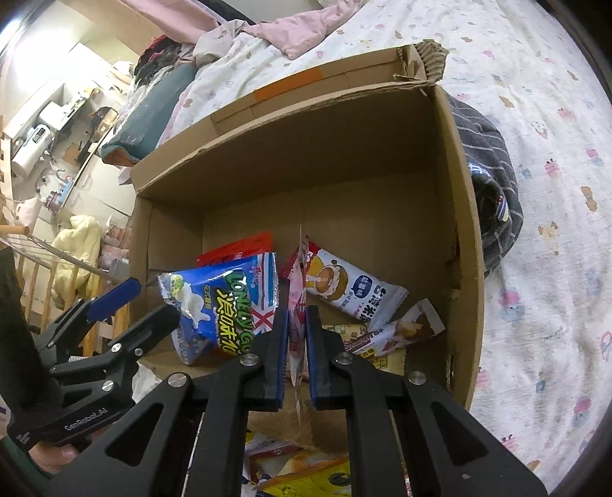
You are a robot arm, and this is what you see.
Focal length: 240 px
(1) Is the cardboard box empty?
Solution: No, it has packets in it.
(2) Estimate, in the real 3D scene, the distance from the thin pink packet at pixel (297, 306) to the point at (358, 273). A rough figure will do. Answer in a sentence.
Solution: Going straight from the thin pink packet at pixel (297, 306) to the point at (358, 273) covers 3 in.
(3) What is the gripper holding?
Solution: It is holding a thin pink packet, seen edge-on between its fingers.
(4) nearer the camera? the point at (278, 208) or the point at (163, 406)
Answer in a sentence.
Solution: Weighing the point at (278, 208) against the point at (163, 406) for camera distance, the nearer is the point at (163, 406).
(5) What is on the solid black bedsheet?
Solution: The bedsheet isn't black; it is white with a small colourful print, and a cardboard box is on it.
